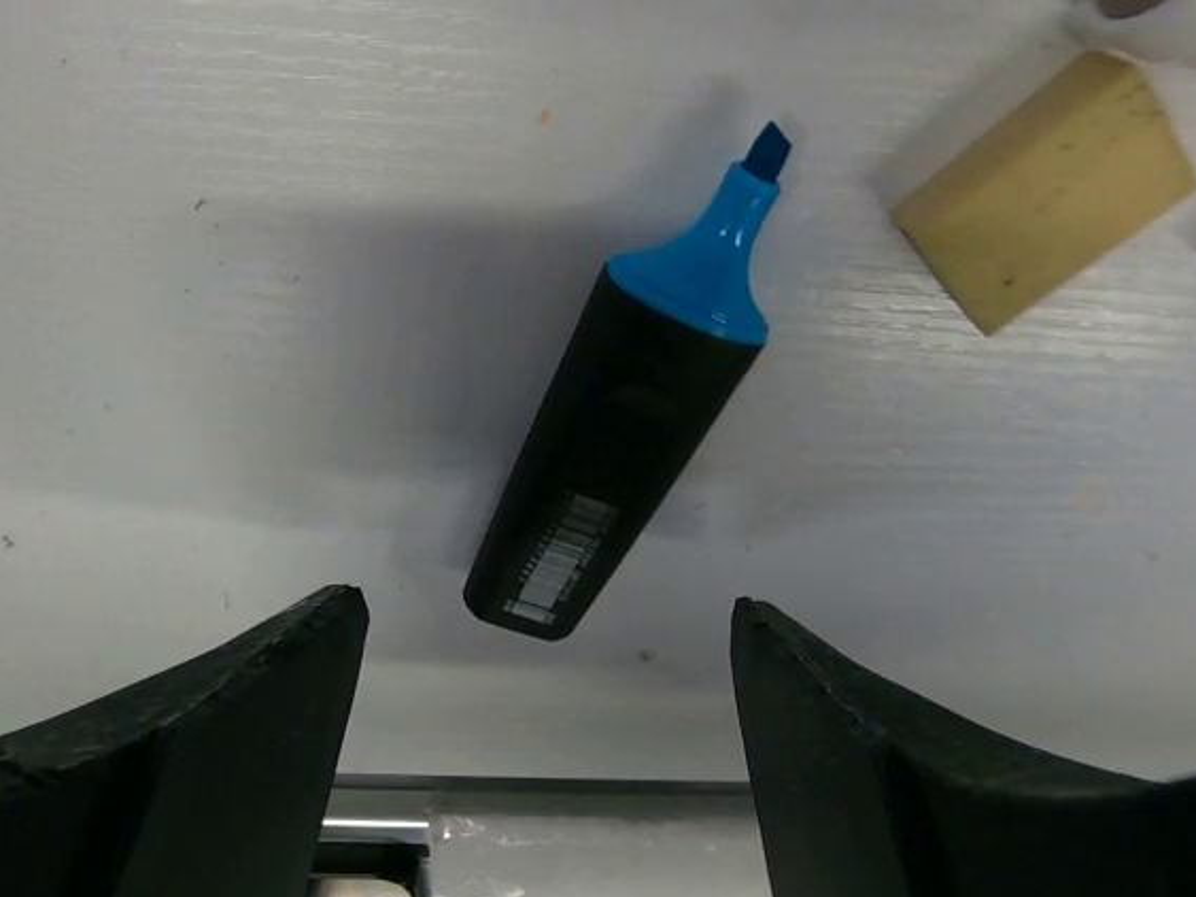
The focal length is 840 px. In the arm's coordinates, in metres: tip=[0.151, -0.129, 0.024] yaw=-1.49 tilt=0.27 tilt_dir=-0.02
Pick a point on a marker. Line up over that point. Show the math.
Marker: pixel (672, 330)
Where the gripper would land: (542, 581)
Offset right in the image ~ 0.020 m
Offset up in the image ~ 0.051 m
Image right, in the arm's axes = (cos(yaw), sin(yaw)) = (cos(-1.49), sin(-1.49)) = (0.081, -0.997)
Image up, in the arm's axes = (-sin(yaw), cos(yaw)) = (0.997, 0.081)
Move = offset right * image right + offset up * image up = 0.020 * (0.081, -0.997) + 0.051 * (0.997, 0.081) = (0.052, -0.016) m
New position = tip + move = (0.151, -0.129) + (0.052, -0.016) = (0.203, -0.145) m
Length of the move = sqrt(0.052**2 + (-0.016)**2) = 0.054 m
Already lined up (within 0.02 m)? 0.054 >= 0.02, so no
